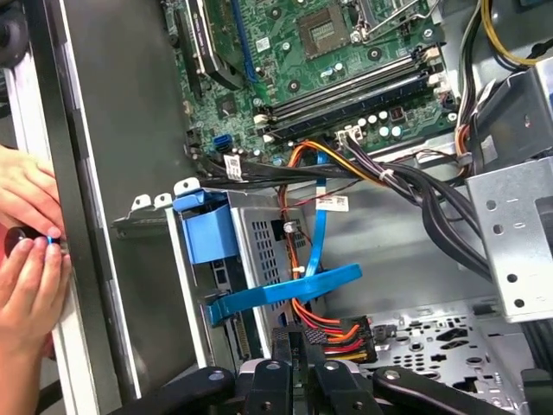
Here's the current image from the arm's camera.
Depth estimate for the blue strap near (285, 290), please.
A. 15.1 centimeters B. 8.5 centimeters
A
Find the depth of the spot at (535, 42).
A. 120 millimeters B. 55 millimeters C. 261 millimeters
C
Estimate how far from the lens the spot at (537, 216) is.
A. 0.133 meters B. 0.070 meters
A
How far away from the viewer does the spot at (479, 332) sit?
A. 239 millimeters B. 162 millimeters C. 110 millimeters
A
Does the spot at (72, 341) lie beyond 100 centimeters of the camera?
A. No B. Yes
A
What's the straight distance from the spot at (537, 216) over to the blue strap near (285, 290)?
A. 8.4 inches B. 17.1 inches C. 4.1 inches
C
